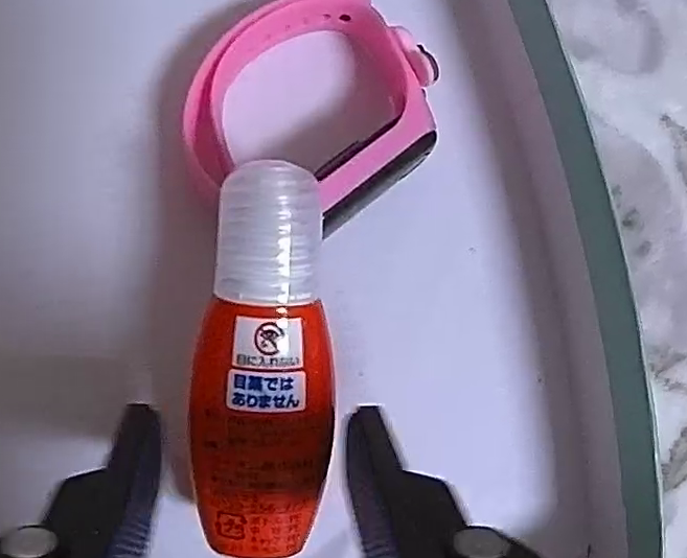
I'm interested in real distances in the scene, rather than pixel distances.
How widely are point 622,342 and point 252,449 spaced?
0.082m

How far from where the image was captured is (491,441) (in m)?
0.149

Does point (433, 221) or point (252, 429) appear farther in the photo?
point (433, 221)

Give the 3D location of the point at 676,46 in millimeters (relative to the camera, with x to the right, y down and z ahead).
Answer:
(110, -72, 179)

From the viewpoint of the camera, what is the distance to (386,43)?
14.2cm

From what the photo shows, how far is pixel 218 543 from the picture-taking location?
0.387ft

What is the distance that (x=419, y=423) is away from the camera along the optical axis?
0.146 m

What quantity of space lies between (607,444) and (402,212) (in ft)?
0.244

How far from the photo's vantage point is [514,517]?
14.8 cm

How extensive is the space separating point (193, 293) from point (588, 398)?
0.318 ft

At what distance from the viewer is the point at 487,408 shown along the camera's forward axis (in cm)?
14.9

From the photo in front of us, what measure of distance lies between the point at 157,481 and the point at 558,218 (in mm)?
107

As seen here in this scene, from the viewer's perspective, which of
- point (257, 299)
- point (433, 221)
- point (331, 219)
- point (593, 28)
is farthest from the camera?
point (593, 28)

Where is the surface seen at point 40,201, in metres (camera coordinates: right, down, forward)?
(-0.069, -0.018, 0.136)

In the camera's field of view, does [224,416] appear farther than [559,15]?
No

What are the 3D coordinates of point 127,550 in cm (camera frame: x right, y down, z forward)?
(-3.0, 4.0, 8.4)

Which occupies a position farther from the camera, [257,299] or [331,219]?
[331,219]

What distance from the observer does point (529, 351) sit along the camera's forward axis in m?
0.153

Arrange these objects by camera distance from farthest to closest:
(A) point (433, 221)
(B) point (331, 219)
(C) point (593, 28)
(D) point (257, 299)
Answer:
(C) point (593, 28), (A) point (433, 221), (B) point (331, 219), (D) point (257, 299)

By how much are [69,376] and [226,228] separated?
0.178ft

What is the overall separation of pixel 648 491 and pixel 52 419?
0.134 meters

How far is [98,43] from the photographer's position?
0.469 ft

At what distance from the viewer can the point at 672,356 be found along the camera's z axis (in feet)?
0.537
